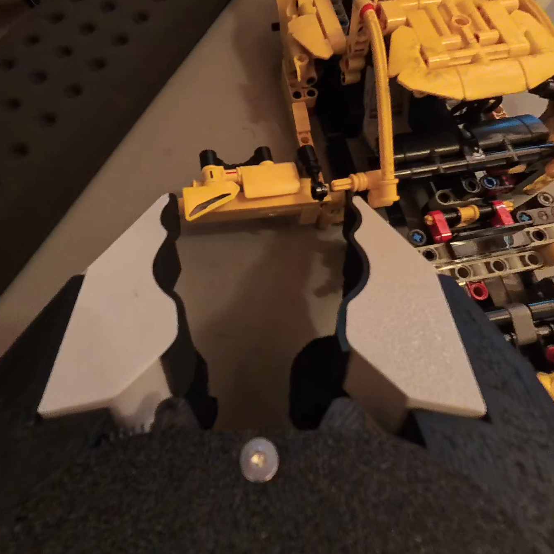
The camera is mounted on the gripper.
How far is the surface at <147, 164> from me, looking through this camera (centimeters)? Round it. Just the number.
18
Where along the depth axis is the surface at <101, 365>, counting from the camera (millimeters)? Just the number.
69
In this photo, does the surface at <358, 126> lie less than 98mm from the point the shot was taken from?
No
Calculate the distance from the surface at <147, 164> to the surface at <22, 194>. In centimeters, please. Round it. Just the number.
6
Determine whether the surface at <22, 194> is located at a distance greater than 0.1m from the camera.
Yes
